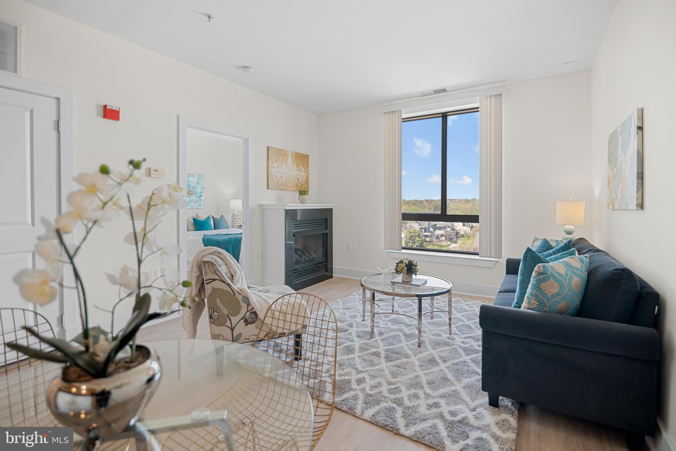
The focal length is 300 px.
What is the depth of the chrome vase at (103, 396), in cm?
58.2
